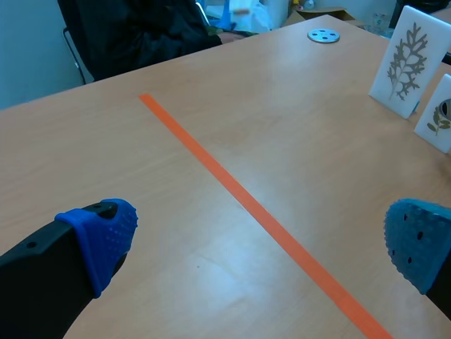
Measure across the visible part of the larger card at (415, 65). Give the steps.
Physical span ~ 8.5 cm
Opposite edges: (386, 52), (434, 74)
Apparent span = sqrt((434 - 386)**2 + (74 - 52)**2) = 53 px
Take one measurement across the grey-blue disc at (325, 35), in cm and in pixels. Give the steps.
Physical span ~ 6.9 cm
Opposite edges: (307, 35), (339, 35)
Apparent span = 339 - 307 = 32 px
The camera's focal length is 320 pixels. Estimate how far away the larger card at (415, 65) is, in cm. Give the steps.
Distance from the camera = focal length * physical span / apparent span = 320 * 8.5 / 53 = 51.3 cm
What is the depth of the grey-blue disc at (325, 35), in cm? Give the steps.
Distance from the camera = focal length * physical span / apparent span = 320 * 6.9 / 32 = 69.0 cm
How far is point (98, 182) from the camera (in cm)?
41.0
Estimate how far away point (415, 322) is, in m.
0.298
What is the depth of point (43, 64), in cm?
85.4
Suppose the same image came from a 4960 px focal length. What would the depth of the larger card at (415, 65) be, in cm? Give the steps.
Distance from the camera = focal length * physical span / apparent span = 4960 * 8.5 / 53 = 795.5 cm
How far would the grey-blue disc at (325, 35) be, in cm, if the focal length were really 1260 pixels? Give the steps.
Distance from the camera = focal length * physical span / apparent span = 1260 * 6.9 / 32 = 271.7 cm
